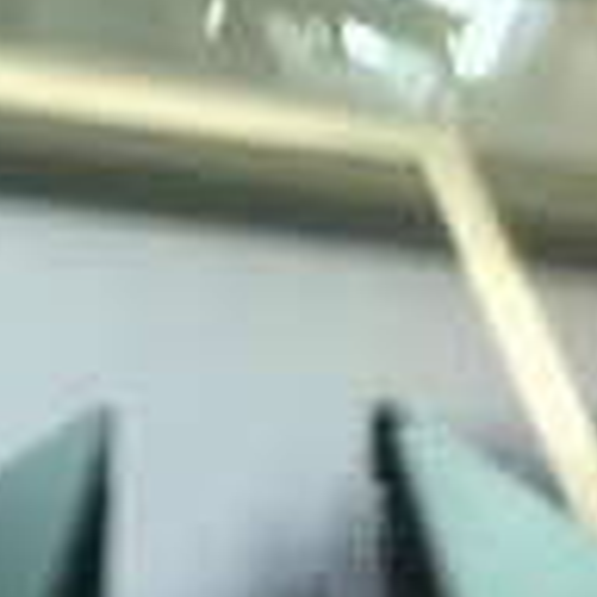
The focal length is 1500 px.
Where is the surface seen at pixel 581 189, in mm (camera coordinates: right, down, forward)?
(144, -56, 770)

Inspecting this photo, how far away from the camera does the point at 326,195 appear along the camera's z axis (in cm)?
69.5

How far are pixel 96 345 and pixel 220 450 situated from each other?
0.07m

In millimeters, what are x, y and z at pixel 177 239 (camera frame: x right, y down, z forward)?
(-52, -25, 637)

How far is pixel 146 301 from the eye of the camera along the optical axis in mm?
600

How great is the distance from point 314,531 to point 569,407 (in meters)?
0.15

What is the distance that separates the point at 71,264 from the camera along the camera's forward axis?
1.979ft

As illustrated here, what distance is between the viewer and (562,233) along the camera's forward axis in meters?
0.73

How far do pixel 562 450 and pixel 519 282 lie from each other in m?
0.11

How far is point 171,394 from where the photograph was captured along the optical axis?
22.24 inches

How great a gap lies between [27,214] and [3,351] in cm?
8.3

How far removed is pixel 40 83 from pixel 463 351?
225 mm

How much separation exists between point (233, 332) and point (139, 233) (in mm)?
65

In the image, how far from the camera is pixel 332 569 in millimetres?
526

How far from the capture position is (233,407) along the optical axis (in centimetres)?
57.0

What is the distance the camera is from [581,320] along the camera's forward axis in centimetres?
68.4

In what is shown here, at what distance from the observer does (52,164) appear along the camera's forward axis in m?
0.65

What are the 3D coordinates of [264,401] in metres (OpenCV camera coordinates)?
(-0.013, 0.039, 0.579)
